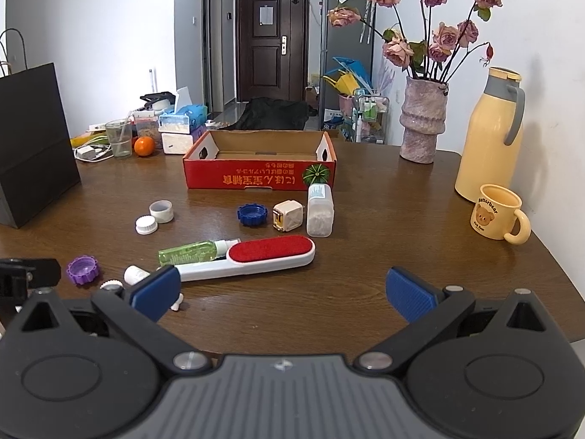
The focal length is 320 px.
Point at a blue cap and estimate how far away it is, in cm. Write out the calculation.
Position in the image: (251, 215)
Endpoints: (237, 215), (267, 215)
Apparent size = 267 − 237 = 30 px
Real size ≈ 5.3 cm
Depth = focal length × real size ÷ apparent size = 320 × 5.3 ÷ 30 = 56.5 cm
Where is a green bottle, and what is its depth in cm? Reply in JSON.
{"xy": [204, 251], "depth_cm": 45.6}
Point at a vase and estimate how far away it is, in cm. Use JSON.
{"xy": [423, 110], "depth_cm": 77.9}
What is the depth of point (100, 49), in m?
2.792
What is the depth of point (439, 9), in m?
1.198
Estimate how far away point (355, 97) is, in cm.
248.2
